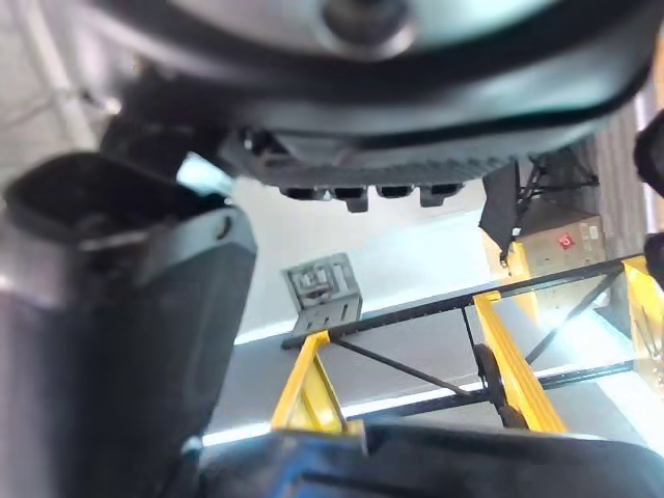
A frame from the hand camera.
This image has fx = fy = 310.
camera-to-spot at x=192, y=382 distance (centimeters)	6.1
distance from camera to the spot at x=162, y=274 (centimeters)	4.9
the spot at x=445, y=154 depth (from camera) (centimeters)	6.1
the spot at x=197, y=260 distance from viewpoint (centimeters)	5.5
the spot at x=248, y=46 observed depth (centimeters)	4.7
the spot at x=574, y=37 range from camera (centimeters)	4.5
